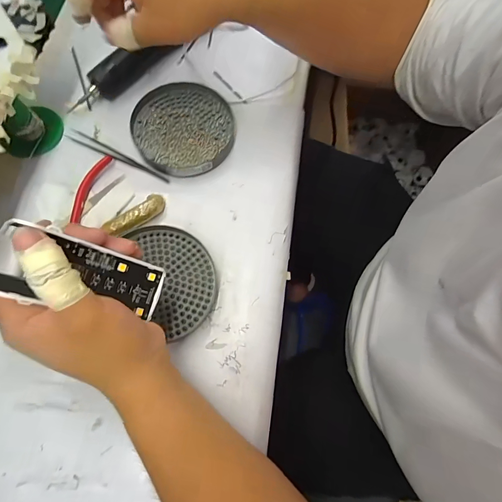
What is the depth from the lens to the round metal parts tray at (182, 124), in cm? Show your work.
Edge pixels: (130, 129), (235, 129)
Actual size across the line of sight ~ 12.0 cm
Size in the image = 235 - 130 = 105 px
Focal length ~ 330 px
Depth = focal length * actual size / size in the image = 330 * 12.0 / 105 = 37.7 cm
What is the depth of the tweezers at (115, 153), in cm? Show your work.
Edge pixels: (65, 130), (169, 182)
Actual size across the line of sight ~ 13.0 cm
Size in the image = sqrt((169 - 65)**2 + (182 - 130)**2) = 116 px
Depth = focal length * actual size / size in the image = 330 * 13.0 / 116 = 37.0 cm
